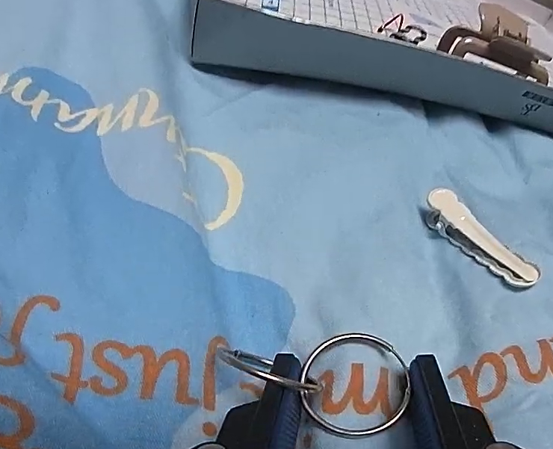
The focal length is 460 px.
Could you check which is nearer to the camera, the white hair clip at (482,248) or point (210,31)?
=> The white hair clip at (482,248)
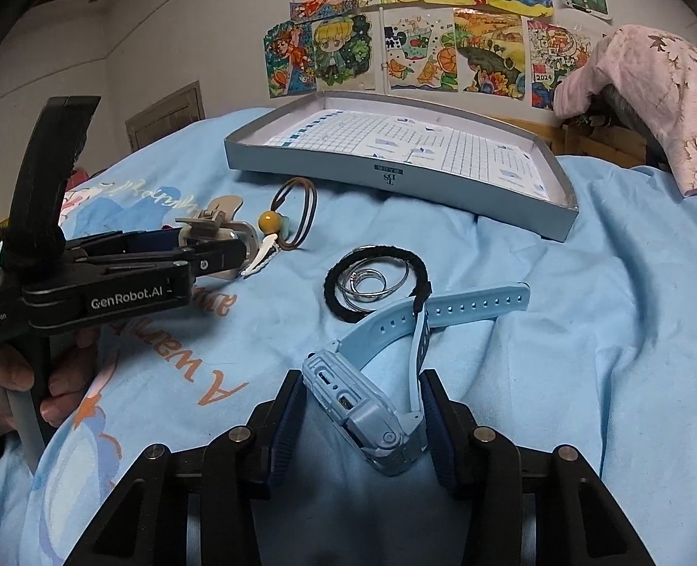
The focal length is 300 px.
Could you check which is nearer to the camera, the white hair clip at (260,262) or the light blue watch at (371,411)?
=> The light blue watch
